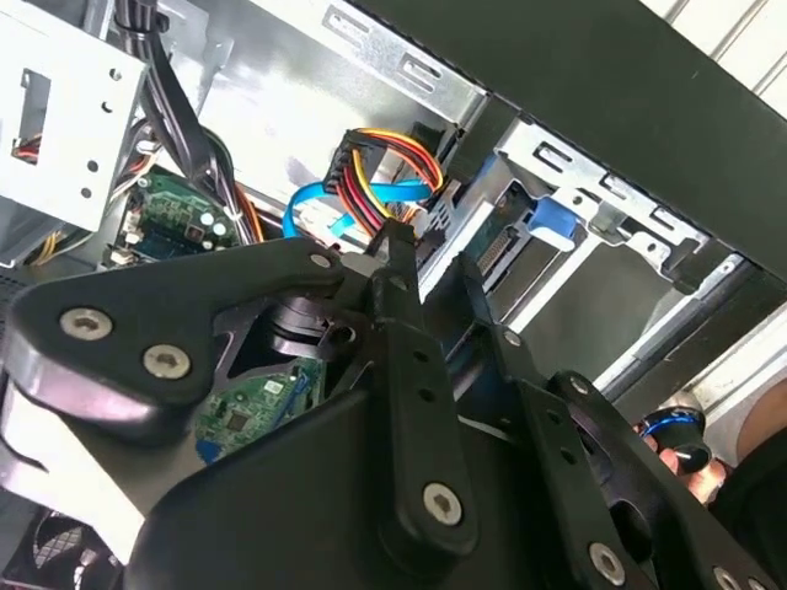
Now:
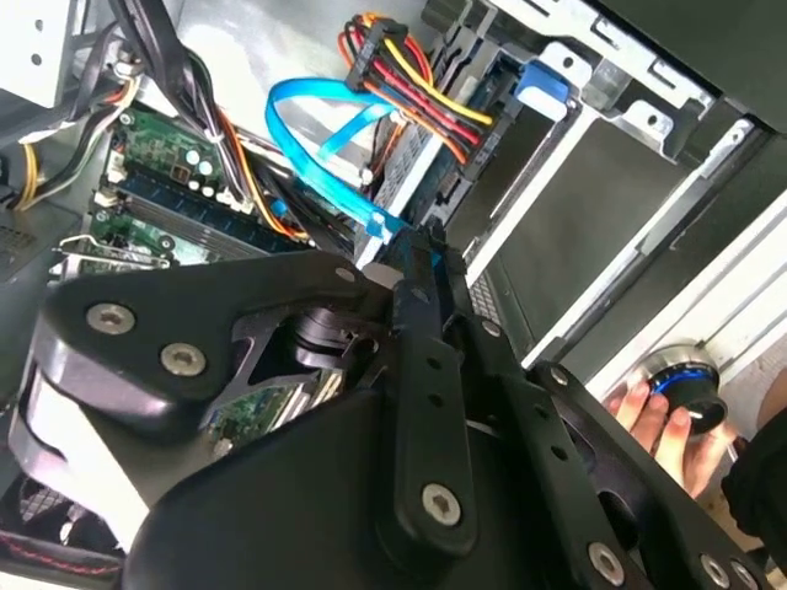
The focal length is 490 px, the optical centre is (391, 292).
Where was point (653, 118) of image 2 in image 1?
[653, 246]
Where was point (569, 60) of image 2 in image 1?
[579, 199]
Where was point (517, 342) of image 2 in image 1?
hidden
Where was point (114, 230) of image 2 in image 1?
hidden
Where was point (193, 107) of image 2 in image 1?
[214, 187]
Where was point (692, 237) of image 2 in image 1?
[686, 351]
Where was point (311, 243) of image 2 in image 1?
hidden
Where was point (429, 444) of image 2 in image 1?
on the gripper
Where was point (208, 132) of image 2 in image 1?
[227, 209]
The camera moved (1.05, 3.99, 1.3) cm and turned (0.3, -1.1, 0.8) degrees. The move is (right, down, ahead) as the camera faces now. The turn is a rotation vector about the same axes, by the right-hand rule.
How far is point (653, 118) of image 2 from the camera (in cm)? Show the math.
In image 1: (653, 246)
Lens distortion: small
With the camera's turn undone = (653, 246) rotated by (-0.3, 1.1, -0.8) degrees = (664, 244)
Parallax in y = 244 - 118 = 126 px
Pixels from centre = 244 - 292 = -48 px
Depth = (focal length * move down - pixels from centre * move ahead) / parallax = (490 * 3.99 - (-48) * 1.3) / 126 = (1955.1 - (-62.4)) / 126 = 2017.5 / 126 = 16.0 cm
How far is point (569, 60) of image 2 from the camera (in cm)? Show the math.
In image 1: (579, 199)
Lens distortion: small
With the camera's turn undone = (579, 199) rotated by (-0.3, 1.1, -0.8) degrees = (588, 198)
Parallax in y = 198 - 60 = 138 px
Pixels from centre = 198 - 292 = -94 px
Depth = (focal length * move down - pixels from centre * move ahead) / parallax = (490 * 3.99 - (-94) * 1.3) / 138 = (1955.1 - (-122.2)) / 138 = 2077.3 / 138 = 15.1 cm
